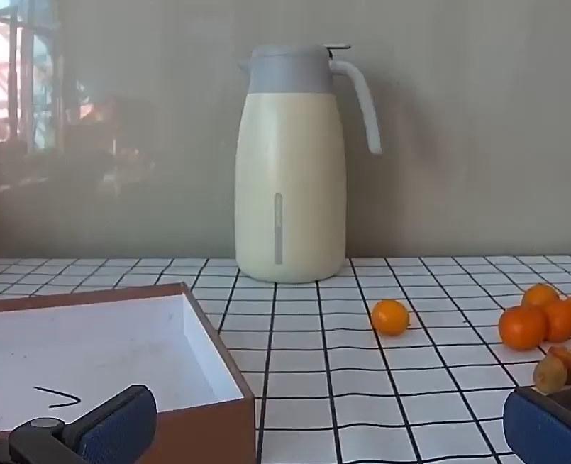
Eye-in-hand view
Query: Estimate how far from the lens pixel <201, 1> is. No need to be exact.
Result: approximately 69 cm
Query: From pixel <142, 157>, how far is pixel <172, 324>? No need to be exact.
Result: approximately 34 cm
Query: Please determine how far apart pixel <204, 192> and pixel <71, 241> are. No need to be exact.
Result: approximately 22 cm
